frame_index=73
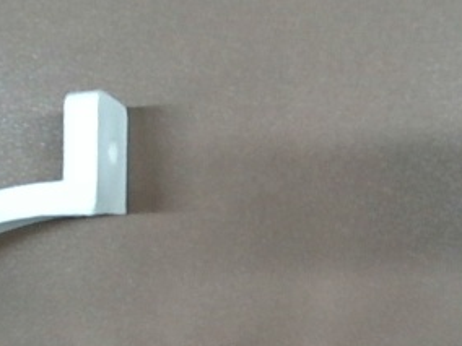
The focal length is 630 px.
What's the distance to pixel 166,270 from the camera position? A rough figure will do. 15 cm.
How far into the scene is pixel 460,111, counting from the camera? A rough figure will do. 15 cm.
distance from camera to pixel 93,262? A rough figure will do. 15 cm.
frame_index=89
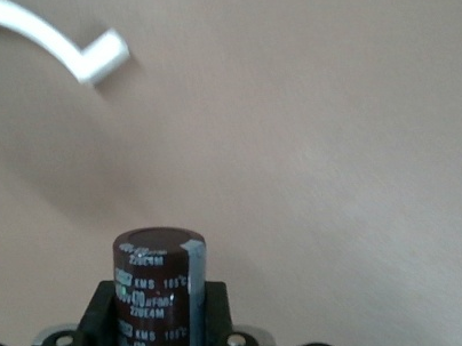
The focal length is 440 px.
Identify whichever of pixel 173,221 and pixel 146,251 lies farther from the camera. Pixel 173,221.
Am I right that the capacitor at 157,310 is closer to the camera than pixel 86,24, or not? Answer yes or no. Yes.
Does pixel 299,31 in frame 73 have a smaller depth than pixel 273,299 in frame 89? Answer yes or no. Yes.
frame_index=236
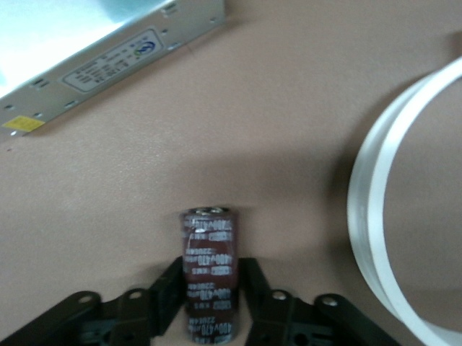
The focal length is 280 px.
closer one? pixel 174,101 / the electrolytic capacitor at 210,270 The electrolytic capacitor at 210,270.
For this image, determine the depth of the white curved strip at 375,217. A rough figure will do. 13 cm.
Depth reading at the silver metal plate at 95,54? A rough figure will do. 12 cm.
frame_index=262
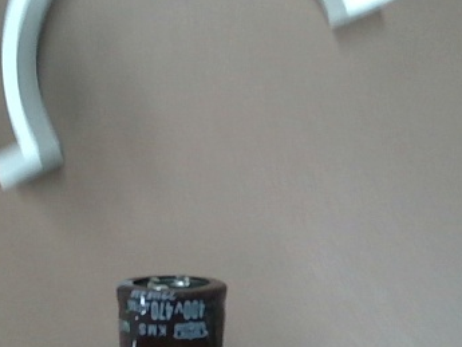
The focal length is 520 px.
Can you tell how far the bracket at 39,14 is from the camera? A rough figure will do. 24 cm.
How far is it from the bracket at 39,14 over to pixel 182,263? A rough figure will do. 14 cm.
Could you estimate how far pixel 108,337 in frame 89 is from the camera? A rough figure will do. 14 cm.
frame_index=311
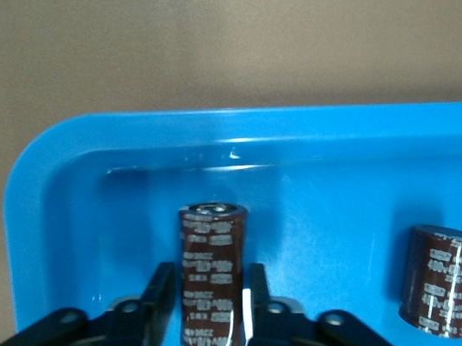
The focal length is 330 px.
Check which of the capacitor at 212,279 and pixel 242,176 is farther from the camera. Pixel 242,176.
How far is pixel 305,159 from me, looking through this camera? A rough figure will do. 16 cm.
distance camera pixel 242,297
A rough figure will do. 13 cm.
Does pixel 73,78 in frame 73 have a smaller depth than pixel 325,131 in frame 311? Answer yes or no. No.
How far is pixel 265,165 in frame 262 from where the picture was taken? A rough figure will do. 27 cm.
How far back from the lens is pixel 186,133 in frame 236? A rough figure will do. 15 cm.
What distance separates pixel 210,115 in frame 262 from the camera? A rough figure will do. 26 cm.
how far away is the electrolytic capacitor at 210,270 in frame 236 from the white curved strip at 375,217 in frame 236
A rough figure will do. 8 cm.
